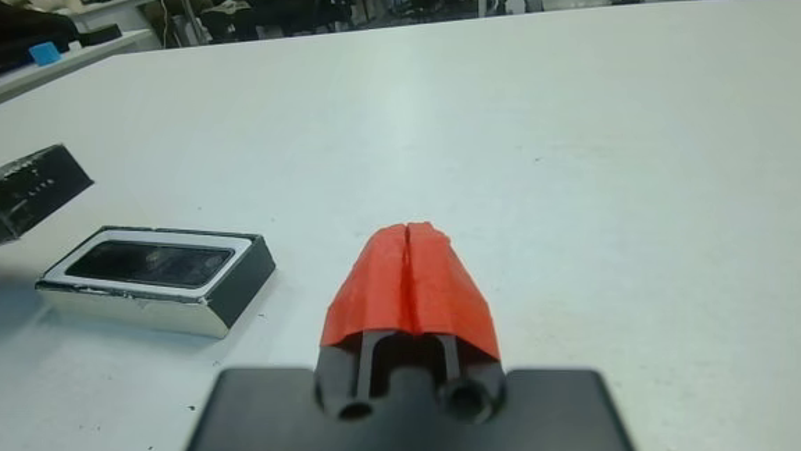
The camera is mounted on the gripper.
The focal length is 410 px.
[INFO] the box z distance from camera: 19 centimetres
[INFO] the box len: 11 centimetres
